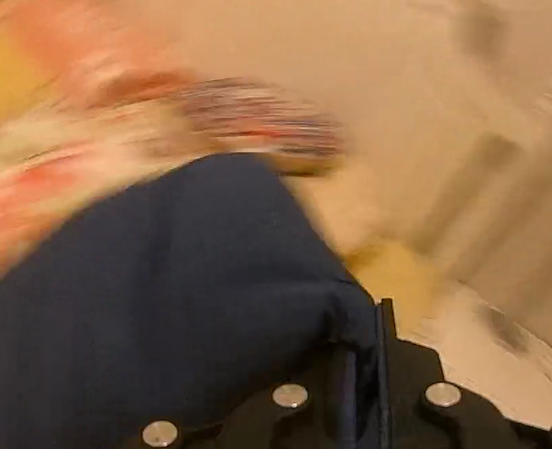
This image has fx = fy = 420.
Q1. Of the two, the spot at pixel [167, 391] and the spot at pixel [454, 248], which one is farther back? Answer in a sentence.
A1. The spot at pixel [454, 248] is further.

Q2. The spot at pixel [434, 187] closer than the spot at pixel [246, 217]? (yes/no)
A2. no

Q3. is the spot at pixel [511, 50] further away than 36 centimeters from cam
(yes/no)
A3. yes

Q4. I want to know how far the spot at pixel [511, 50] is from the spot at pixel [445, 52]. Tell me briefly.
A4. About 16.5 centimeters apart.

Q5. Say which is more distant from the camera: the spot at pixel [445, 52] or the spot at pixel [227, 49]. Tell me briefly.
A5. the spot at pixel [227, 49]

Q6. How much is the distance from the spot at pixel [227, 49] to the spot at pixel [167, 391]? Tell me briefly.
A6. Just about 119.6 centimeters.

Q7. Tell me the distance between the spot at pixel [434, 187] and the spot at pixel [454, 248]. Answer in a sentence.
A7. The distance is about 15.9 centimeters.

